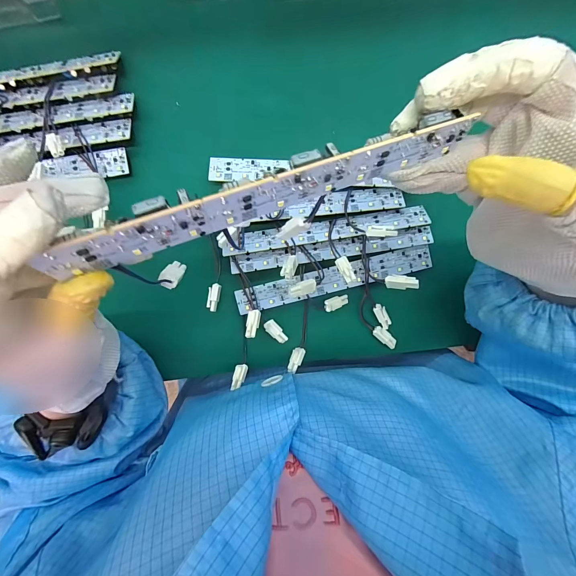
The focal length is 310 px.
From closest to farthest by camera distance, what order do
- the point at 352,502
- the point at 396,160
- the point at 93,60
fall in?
the point at 396,160
the point at 352,502
the point at 93,60

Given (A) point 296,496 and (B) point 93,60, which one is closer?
(A) point 296,496

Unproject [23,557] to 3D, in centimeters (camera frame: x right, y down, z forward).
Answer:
(-17.1, 17.4, 19.9)

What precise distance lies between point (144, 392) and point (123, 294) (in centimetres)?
8.3

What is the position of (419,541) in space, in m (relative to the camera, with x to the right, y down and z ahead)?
(0.063, 0.122, 0.149)

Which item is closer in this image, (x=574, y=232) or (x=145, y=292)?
(x=574, y=232)

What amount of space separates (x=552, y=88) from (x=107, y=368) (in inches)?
10.50

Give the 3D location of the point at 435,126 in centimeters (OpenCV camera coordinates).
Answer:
(6.4, -7.1, 13.5)

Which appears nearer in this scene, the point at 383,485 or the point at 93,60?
the point at 383,485

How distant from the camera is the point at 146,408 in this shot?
25.2 cm

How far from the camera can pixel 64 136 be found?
269mm

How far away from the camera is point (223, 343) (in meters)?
0.330

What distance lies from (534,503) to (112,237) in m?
0.278

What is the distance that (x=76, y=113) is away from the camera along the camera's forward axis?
27.0 cm

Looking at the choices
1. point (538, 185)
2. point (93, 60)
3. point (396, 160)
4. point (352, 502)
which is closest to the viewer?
point (538, 185)

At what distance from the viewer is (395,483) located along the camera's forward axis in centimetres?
16.3

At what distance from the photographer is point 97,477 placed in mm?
261

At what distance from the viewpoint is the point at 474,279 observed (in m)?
0.239

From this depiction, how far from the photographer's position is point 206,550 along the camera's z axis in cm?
13.5

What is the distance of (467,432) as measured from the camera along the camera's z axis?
238 millimetres

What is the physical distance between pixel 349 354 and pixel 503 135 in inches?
10.31

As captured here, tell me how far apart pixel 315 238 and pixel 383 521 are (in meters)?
0.209

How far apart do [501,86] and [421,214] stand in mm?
163
